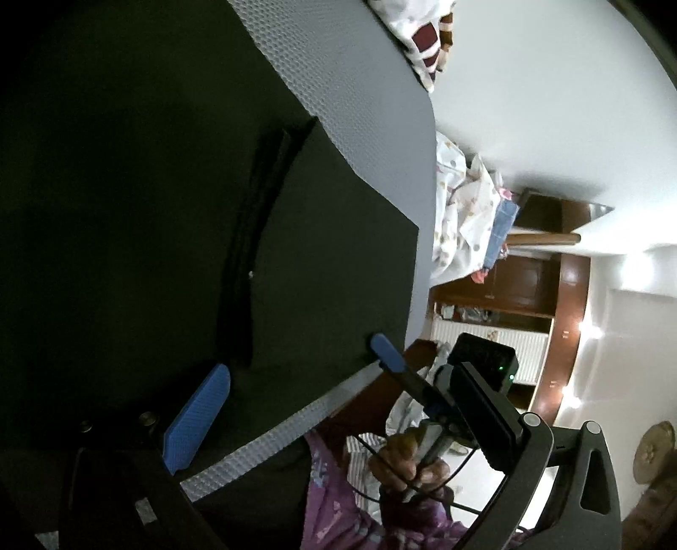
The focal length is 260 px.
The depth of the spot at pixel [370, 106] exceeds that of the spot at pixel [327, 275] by 0.056 m.
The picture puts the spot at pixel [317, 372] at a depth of 0.190 m.
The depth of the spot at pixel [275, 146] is 0.130 m.
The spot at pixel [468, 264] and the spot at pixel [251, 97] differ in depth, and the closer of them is the spot at pixel [251, 97].
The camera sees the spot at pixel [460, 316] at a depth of 3.676 m.
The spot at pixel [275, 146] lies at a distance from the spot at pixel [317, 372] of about 0.158 m.
